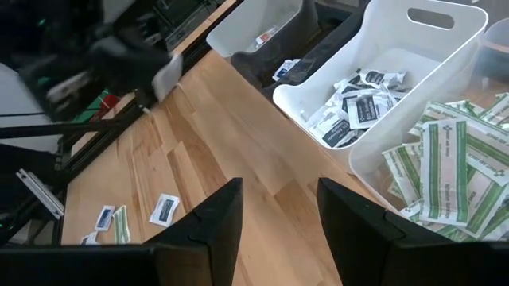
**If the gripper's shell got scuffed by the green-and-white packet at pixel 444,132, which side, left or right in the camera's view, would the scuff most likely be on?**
right

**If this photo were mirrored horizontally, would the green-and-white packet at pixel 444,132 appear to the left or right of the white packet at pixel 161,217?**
left

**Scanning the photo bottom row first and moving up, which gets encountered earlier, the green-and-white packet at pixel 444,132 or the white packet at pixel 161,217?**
the white packet

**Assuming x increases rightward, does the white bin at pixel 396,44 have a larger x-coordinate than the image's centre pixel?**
yes

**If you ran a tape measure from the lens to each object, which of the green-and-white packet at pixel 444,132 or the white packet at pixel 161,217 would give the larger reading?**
the white packet

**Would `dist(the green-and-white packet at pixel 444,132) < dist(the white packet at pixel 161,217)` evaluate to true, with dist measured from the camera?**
yes

